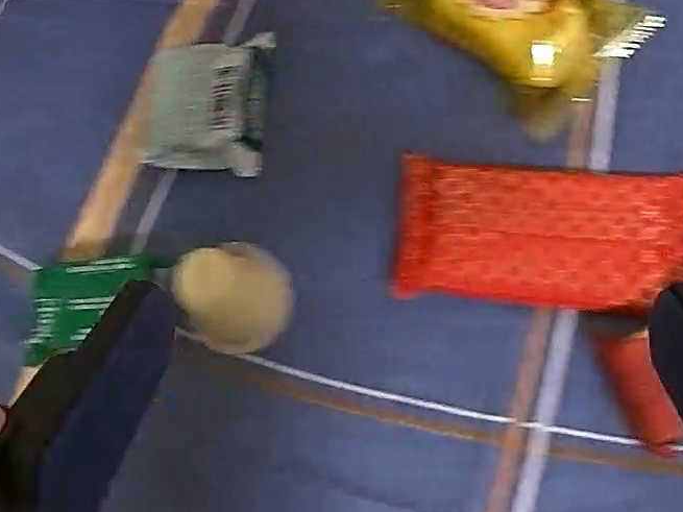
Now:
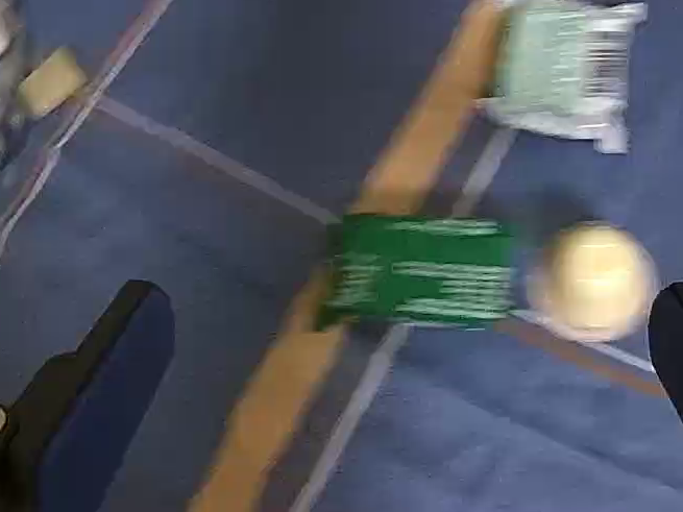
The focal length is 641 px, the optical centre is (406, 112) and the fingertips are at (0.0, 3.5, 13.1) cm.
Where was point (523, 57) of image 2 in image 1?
[162, 106]
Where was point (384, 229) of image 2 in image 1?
[64, 274]
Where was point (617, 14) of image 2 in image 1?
[243, 48]
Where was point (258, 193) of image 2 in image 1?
[2, 259]
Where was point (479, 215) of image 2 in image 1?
[144, 251]
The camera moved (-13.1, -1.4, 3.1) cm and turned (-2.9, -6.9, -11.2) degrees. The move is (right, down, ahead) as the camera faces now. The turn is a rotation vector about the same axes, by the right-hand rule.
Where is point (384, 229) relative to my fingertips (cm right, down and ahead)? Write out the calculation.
Same point in image 1: (64, 274)
Lens distortion: too large to triangulate
Depth by eye ~ 25.4 cm
Right of the camera = (x - centre x) * depth / focal length = (384 - 406) * 25.4 / 641 = -0.9 cm
Down from the camera = (y - centre y) * depth / focal length = (229 - 112) * 25.4 / 641 = 4.6 cm
Offset = (right, down, depth) - fingertips = (-0.9, 4.6, 25.4) - (0.0, 3.5, 13.1) = (-0.9, 1.1, 12.3) cm
Between the fingers? no
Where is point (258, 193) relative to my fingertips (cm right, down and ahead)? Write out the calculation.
Same point in image 1: (2, 259)
Lens distortion: too large to triangulate
Depth by eye ~ 30.3 cm
Right of the camera ~ -7.2 cm
Down from the camera ~ 3.9 cm
Offset = (right, down, depth) - fingertips = (-7.2, 3.9, 30.3) - (0.0, 3.5, 13.1) = (-7.2, 0.4, 17.2) cm
Between the fingers? no
